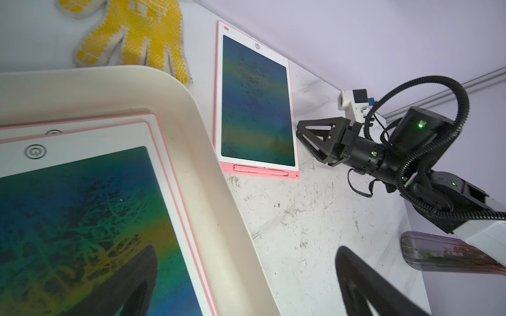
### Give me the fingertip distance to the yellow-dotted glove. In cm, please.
around 33.0 centimetres

